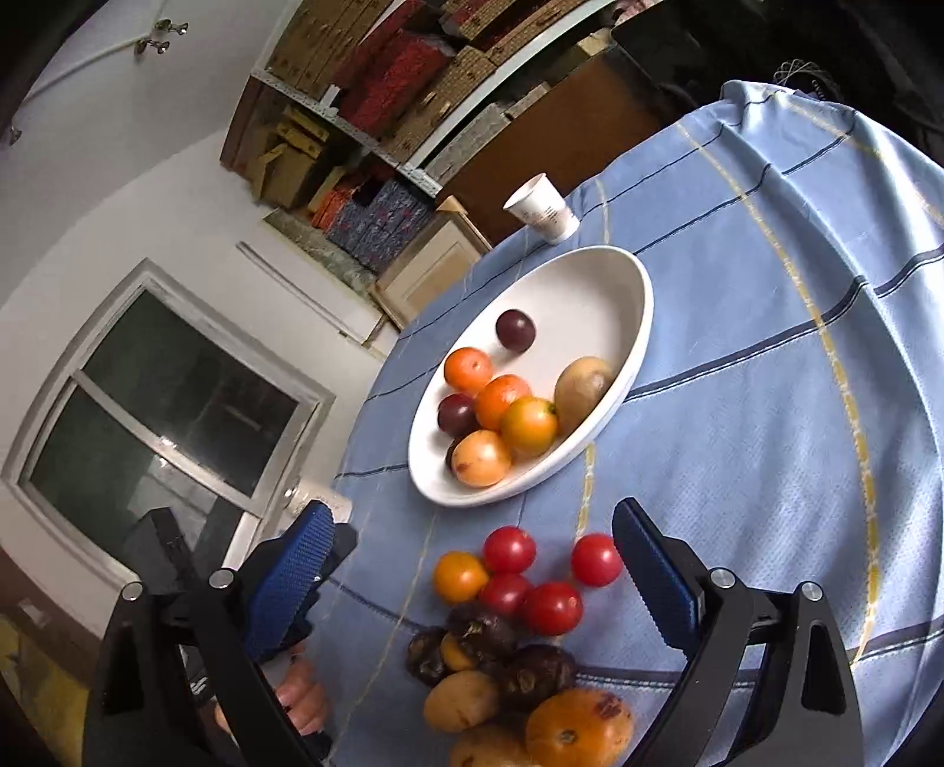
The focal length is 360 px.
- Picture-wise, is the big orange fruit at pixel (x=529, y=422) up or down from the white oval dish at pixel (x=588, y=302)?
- down
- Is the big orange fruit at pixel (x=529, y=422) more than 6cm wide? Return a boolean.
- false
